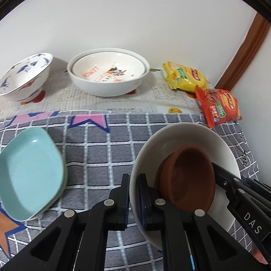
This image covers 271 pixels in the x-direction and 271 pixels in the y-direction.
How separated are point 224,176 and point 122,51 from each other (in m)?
0.386

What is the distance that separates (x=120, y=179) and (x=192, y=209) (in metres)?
0.127

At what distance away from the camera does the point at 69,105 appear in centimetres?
26.1

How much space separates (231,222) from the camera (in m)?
0.079

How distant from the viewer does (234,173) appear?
0.356 ft

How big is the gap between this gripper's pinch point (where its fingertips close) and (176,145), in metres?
0.058

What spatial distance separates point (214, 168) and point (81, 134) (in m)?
0.221

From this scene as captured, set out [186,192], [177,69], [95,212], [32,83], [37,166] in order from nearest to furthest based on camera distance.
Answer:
1. [95,212]
2. [186,192]
3. [37,166]
4. [32,83]
5. [177,69]

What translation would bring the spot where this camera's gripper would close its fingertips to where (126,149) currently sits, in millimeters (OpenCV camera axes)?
(-14, -19, 104)

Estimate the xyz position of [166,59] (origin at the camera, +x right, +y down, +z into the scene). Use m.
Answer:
(0.111, -0.276, 0.394)

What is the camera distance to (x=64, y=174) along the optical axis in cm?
15.5

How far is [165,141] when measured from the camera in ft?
0.403

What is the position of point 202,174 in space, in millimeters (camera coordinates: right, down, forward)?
(72, 40, 120)

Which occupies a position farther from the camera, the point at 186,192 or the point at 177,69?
the point at 177,69

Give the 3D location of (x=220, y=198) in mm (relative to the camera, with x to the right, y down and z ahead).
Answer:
(100, 71, 113)

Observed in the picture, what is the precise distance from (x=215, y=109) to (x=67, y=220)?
357 mm

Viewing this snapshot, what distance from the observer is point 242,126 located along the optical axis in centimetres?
44.9

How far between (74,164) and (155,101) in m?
0.236

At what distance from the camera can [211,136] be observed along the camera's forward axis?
125 millimetres

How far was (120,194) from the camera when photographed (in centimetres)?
8.4

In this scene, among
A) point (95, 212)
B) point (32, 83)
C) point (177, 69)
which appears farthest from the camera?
point (177, 69)

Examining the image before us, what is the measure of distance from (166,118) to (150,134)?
5.8 cm

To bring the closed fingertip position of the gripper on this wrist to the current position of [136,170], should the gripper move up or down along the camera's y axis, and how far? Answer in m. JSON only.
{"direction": "up", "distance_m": 0.019}

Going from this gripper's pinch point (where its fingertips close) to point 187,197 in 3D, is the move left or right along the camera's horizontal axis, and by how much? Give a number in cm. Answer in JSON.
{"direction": "right", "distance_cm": 5.7}

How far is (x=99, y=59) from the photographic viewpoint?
319 mm

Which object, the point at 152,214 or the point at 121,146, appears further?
the point at 121,146
